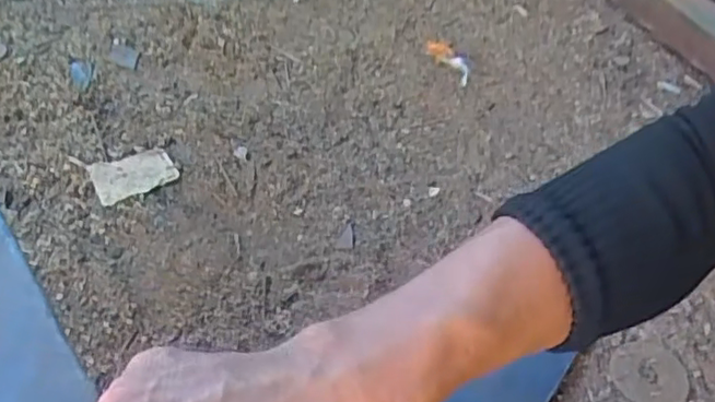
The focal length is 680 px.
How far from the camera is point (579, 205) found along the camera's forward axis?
0.313 metres

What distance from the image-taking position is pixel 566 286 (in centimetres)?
29.6

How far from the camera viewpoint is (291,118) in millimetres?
797

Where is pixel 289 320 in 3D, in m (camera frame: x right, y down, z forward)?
(-0.060, 0.105, 0.598)

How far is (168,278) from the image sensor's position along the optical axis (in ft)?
2.030

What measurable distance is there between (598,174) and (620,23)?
0.725 m

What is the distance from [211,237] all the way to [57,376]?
322mm

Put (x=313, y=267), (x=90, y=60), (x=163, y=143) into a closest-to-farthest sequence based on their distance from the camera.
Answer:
(x=313, y=267), (x=163, y=143), (x=90, y=60)

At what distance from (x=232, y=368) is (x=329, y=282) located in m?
0.379

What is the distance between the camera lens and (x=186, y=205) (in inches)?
27.08

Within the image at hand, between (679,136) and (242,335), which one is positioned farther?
(242,335)

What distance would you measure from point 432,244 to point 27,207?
0.398 metres

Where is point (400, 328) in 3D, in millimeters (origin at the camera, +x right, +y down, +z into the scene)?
(17, 50, 269)

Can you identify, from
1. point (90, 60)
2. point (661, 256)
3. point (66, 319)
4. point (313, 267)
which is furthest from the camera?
point (90, 60)

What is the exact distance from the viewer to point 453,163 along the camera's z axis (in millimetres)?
752

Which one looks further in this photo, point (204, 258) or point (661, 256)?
point (204, 258)

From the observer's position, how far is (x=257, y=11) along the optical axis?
98.0 centimetres

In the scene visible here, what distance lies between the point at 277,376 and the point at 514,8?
2.825 feet

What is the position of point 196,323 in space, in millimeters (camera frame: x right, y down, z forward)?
(-140, 106, 592)

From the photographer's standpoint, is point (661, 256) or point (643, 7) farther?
point (643, 7)

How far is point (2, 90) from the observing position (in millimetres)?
801

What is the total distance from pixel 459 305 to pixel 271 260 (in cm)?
39.0

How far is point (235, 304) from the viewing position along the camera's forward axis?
0.608 m
